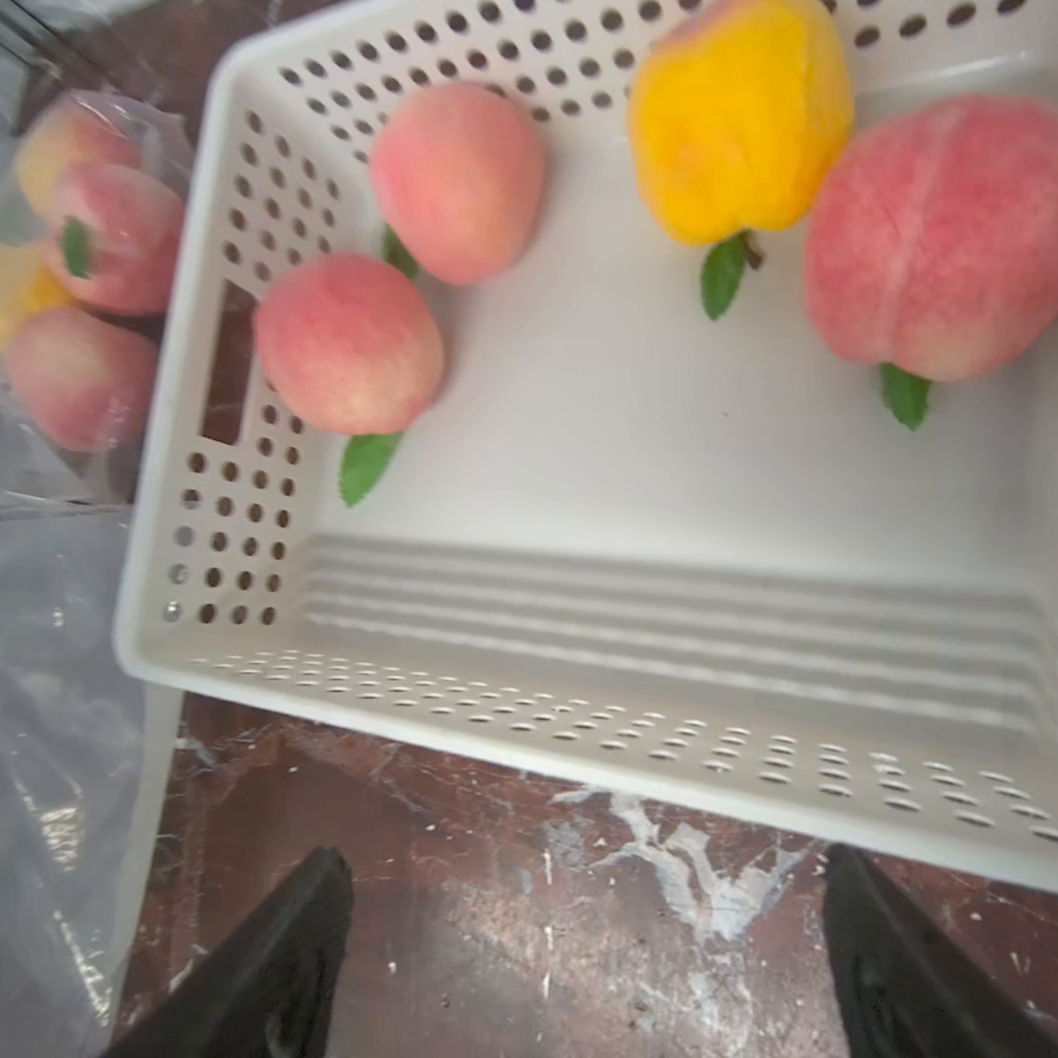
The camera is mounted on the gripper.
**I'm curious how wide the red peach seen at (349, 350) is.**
7.1 centimetres.

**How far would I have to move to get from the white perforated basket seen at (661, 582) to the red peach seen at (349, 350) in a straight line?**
15.1 centimetres.

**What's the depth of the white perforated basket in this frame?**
24.0 centimetres.

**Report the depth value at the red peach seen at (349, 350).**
23.6 centimetres.

